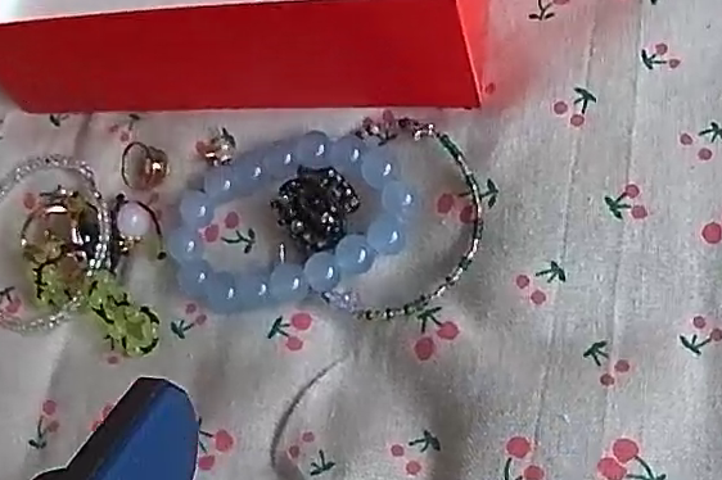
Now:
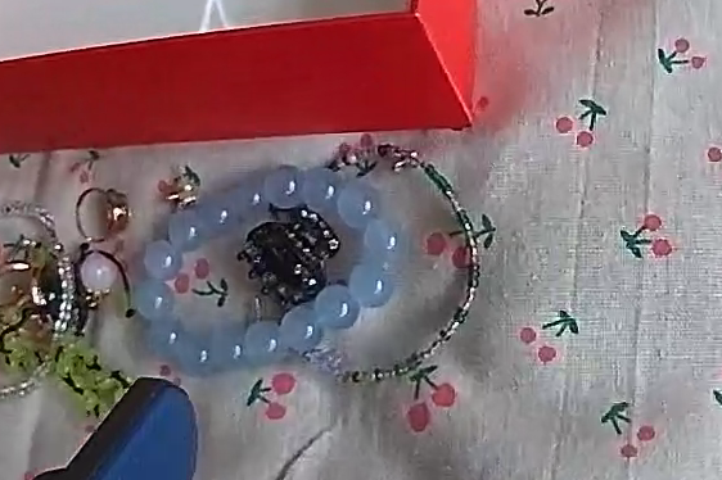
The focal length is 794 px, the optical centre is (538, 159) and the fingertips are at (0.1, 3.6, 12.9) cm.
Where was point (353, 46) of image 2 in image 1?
[394, 22]
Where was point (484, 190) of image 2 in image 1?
[490, 159]
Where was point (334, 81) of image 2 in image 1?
[370, 56]
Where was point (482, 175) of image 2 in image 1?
[489, 146]
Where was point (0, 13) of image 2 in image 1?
out of view
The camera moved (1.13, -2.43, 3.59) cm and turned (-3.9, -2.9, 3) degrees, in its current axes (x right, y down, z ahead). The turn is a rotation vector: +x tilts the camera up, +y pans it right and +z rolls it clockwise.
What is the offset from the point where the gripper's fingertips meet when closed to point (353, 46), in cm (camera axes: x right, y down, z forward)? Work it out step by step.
In image 1: (394, 22)
Lens distortion: small
With the camera's turn undone = (394, 22) rotated by (3.9, 2.9, -3) degrees = (425, -26)
Parallax in x = 425 − 353 = 72 px
Pixels from centre = 425 − 538 = -113 px
Depth = (focal length × move right − pixels from centre × move ahead) ÷ parallax = (794 × 1.13 − (-113) × 3.59) ÷ 72 = (897.22 − (-405.67)) ÷ 72 = 1302.89 ÷ 72 = 18.1 cm
Right of the camera = (x − centre x) × depth ÷ focal length = (353 − 538) × 18.1 ÷ 794 = -4.2 cm
Down from the camera = (y − centre y) × depth ÷ focal length = (46 − 159) × 18.1 ÷ 794 = -2.6 cm
Offset = (right, down, depth) − fingertips = (-4.2, -2.6, 18.1) − (0.1, 3.6, 12.9) = (-4.3, -6.2, 5.2) cm
Would closing now pinch that exact spot? no
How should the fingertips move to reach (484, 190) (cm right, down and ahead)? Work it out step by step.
In image 1: (490, 159)
Lens distortion: small
With the camera's turn undone = (490, 159) rotated by (3.9, 2.9, -3) degrees = (529, 106)
Parallax in y = 106 − 190 = -84 px
Pixels from centre = 106 − 159 = -53 px
Depth = (focal length × move down − pixels from centre × move ahead) ÷ parallax = (794 × (-2.43) − (-53) × 3.59) ÷ (-84) = (-1929.42 − (-190.27)) ÷ (-84) = -1739.15 ÷ (-84) = 20.7 cm
Right of the camera = (x − centre x) × depth ÷ focal length = (484 − 538) × 20.7 ÷ 794 = -1.4 cm
Down from the camera = (y − centre y) × depth ÷ focal length = (190 − 159) × 20.7 ÷ 794 = 0.8 cm
Offset = (right, down, depth) − fingertips = (-1.4, 0.8, 20.7) − (0.1, 3.6, 12.9) = (-1.5, -2.8, 7.8) cm
Would closing now pinch that exact spot? no
